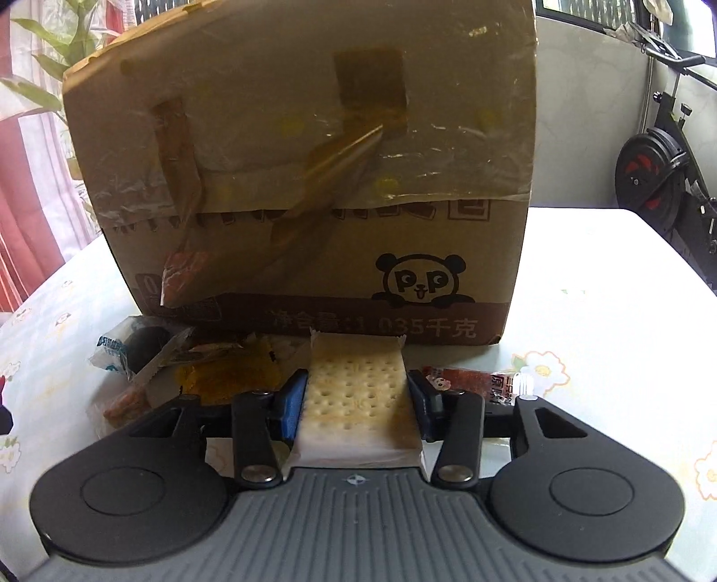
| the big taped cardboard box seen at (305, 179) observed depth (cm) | 14.7 |
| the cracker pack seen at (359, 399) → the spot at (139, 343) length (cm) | 17.8 |
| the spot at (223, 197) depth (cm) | 16.1 |
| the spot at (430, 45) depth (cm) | 10.3 |
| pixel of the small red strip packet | (471, 381) |
